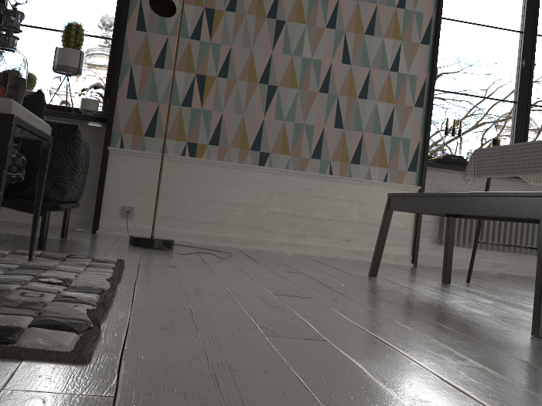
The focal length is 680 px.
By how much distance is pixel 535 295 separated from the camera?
2149 mm

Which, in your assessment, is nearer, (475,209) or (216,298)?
(216,298)

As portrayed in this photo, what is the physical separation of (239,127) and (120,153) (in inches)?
33.5

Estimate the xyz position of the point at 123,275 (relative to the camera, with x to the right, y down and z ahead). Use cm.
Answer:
(-53, 26, 248)

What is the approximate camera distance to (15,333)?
1255mm

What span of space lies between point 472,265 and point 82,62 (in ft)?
9.49

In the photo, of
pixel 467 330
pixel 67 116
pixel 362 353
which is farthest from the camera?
pixel 67 116

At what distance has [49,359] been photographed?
3.87ft

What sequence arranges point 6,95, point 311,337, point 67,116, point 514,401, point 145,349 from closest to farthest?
point 514,401 < point 145,349 < point 311,337 < point 6,95 < point 67,116

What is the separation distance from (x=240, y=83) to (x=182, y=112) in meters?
0.46

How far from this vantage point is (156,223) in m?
4.79

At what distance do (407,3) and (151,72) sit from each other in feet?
6.56

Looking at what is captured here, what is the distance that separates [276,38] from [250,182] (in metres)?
1.07

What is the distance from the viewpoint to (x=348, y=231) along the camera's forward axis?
5.03 m

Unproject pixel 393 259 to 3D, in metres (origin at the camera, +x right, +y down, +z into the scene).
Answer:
(0.90, 0.42, 5.08)

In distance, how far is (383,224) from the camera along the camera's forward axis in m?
3.66

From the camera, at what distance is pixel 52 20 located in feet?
113

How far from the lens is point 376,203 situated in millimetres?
5064

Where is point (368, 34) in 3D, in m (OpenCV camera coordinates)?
(0.73, -1.27, 5.05)

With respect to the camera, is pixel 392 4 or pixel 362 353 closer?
pixel 362 353

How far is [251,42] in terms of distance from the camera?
16.1 ft

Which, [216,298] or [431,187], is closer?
[216,298]

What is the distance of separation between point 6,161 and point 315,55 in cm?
347
